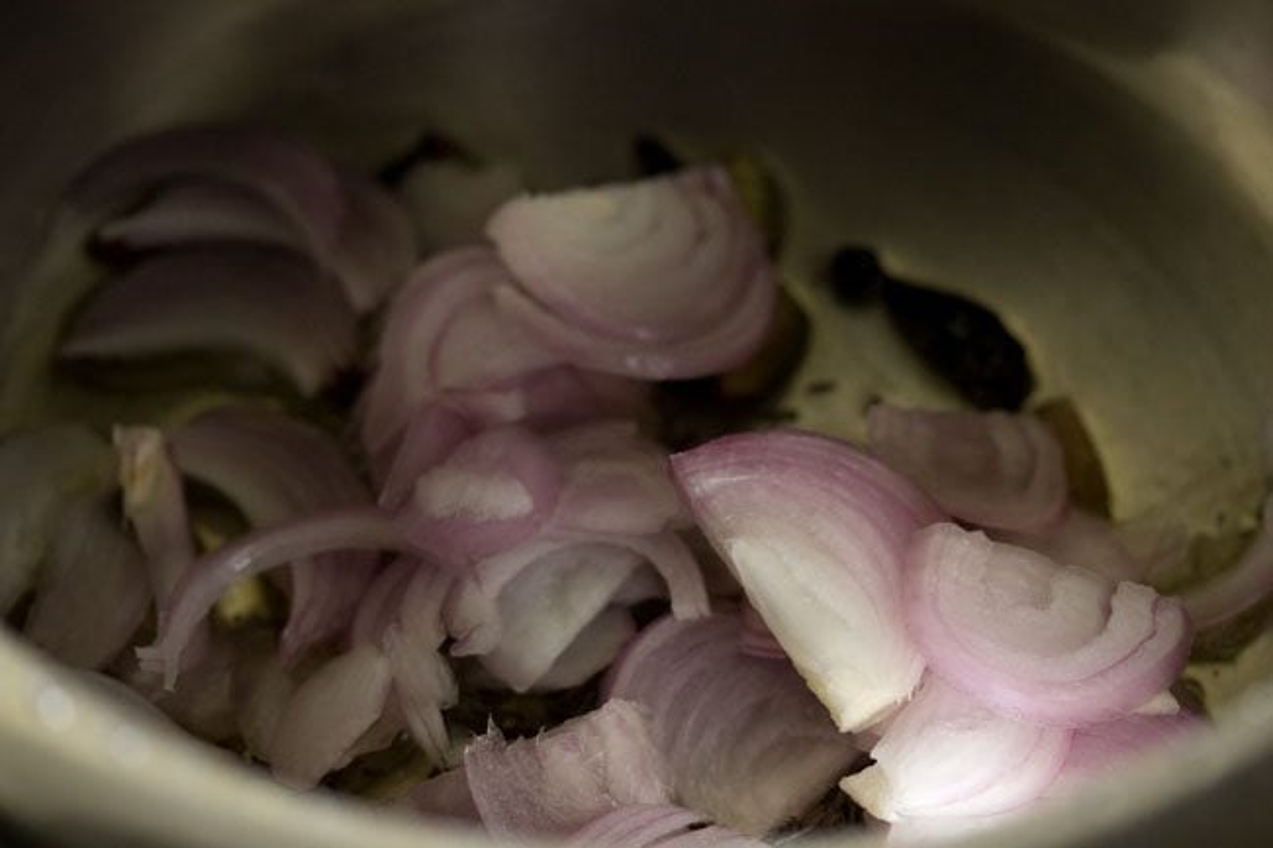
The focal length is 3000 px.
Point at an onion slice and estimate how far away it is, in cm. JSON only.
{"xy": [817, 557], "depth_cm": 31.3}
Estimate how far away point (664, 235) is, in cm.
35.5
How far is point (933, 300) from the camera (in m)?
0.361
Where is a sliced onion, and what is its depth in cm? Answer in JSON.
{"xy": [259, 222], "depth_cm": 36.3}
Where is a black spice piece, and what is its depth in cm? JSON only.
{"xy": [941, 329], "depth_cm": 35.8}
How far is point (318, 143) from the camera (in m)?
0.375
